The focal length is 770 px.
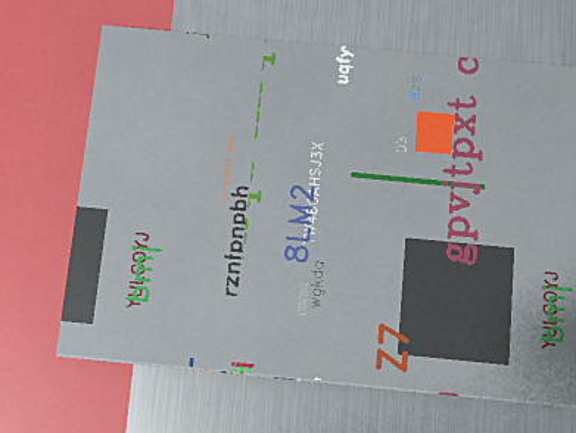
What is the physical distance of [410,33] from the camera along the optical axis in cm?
34.3

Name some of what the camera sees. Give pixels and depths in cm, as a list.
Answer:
- book (330, 217): 31.5 cm

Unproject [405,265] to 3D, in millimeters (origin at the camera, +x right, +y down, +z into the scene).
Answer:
(47, 20, 312)

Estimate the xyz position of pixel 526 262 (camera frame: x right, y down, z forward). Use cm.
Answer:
(9.6, 1.9, 31.3)

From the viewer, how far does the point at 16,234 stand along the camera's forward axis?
1.055ft

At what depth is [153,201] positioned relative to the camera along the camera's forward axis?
31.5 cm

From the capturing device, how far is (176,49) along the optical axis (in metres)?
0.329

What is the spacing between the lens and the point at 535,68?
1.086ft

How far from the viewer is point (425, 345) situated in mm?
305

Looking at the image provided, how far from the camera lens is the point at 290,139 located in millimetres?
322

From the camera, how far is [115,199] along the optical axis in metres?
0.314
